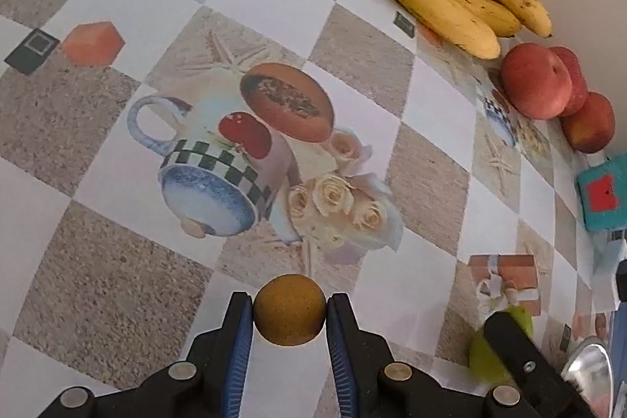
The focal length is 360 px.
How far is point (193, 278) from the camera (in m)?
0.142
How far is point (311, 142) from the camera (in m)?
0.179
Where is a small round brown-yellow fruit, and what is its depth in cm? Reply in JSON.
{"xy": [290, 307], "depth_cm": 11.2}
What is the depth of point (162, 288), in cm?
13.6
